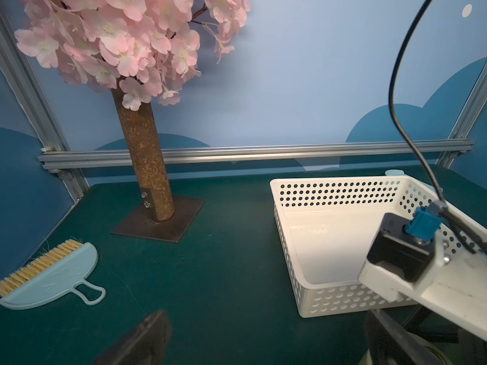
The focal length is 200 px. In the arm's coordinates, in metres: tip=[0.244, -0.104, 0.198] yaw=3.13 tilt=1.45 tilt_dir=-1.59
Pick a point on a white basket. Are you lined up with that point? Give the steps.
White basket: pixel (329, 212)
Spot straight below the gripper: below the picture
Error right in the picture ≈ 0.149 m
Error up in the picture ≈ 0.319 m
Picture right, in the arm's axes = (cos(yaw), sin(yaw)) = (cos(3.13), sin(3.13)) = (-1.000, 0.012)
Picture up, in the arm's axes = (-sin(yaw), cos(yaw)) = (-0.012, -1.000)
Move = error right × picture right + error up × picture up = 0.149 × (-1.000, 0.012) + 0.319 × (-0.012, -1.000) = (-0.153, -0.317) m
Goal = tip + move = (0.244, -0.104) + (-0.153, -0.317) = (0.091, -0.421) m
Length of the move = √((-0.153)² + (-0.317)²) = 0.352 m
Lined up (within 0.02 m)? 0.352 ≥ 0.02, so no
